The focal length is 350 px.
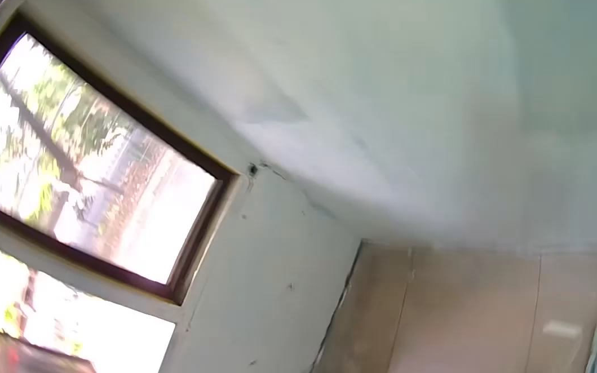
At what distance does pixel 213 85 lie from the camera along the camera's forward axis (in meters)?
0.898

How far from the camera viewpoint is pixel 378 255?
1.677m

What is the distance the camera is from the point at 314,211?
4.745 ft

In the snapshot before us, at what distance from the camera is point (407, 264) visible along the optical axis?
1.561 meters

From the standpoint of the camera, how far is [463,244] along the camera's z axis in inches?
52.11

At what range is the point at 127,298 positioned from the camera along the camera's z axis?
0.919m

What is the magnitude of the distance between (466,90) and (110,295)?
104.3 centimetres

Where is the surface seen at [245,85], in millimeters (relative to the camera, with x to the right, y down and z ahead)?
(-137, -255, 849)

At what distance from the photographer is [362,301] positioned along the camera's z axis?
5.273 ft

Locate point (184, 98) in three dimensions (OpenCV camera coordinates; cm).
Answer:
(-34.8, -26.3, 98.4)

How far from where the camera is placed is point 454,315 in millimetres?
1374

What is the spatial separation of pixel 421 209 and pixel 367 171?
0.932 ft

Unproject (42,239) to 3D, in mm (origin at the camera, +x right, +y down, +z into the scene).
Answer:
(-757, 152, 803)

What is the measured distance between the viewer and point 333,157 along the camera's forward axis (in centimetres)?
106.8
